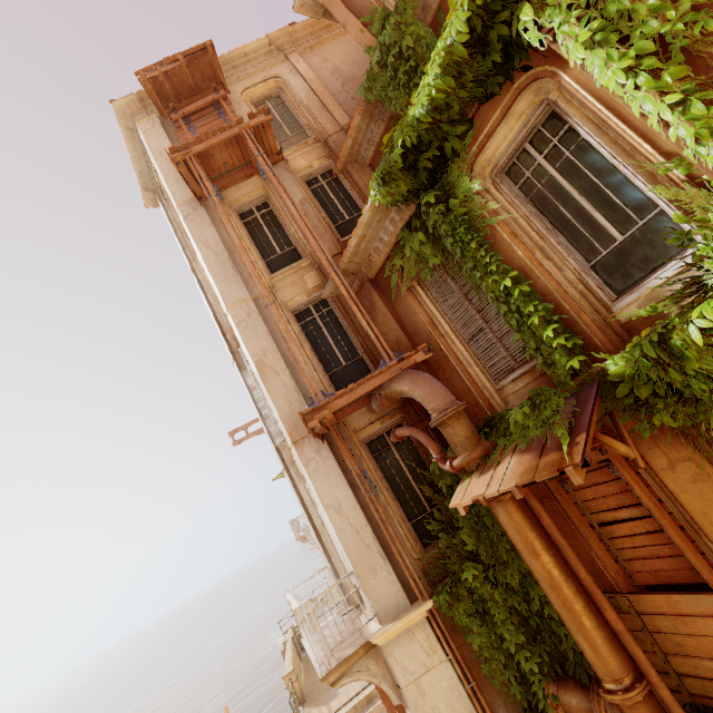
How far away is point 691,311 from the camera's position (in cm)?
373

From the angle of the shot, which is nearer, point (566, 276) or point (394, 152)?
point (566, 276)

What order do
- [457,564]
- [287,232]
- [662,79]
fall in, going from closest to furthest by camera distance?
[662,79] < [457,564] < [287,232]

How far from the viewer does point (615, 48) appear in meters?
3.59

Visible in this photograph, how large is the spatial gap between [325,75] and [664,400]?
13.2 meters

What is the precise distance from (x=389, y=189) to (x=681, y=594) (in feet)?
23.4

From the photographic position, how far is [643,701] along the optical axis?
15.2ft

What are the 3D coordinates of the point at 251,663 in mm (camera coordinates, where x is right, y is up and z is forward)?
(-16953, -49423, 57406)

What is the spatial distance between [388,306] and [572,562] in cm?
527

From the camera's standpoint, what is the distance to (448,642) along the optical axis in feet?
21.4

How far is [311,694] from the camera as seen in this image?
14500 millimetres

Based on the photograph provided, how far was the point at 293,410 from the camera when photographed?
8125 mm

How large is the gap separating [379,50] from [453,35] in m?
4.97

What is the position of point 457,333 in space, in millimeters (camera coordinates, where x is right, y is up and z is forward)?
(1928, 437, 6816)

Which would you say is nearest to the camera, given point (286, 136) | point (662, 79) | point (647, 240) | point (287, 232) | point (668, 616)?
point (662, 79)

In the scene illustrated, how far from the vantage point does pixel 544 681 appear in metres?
5.77

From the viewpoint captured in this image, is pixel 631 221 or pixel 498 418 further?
pixel 498 418

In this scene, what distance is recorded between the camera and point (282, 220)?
10.3 metres

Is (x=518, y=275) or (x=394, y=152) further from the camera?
(x=394, y=152)

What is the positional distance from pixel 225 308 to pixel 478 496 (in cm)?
736

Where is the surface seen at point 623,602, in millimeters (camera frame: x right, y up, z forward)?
(3921, -3610, 5238)

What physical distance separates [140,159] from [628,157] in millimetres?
14767

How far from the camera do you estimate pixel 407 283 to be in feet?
23.3
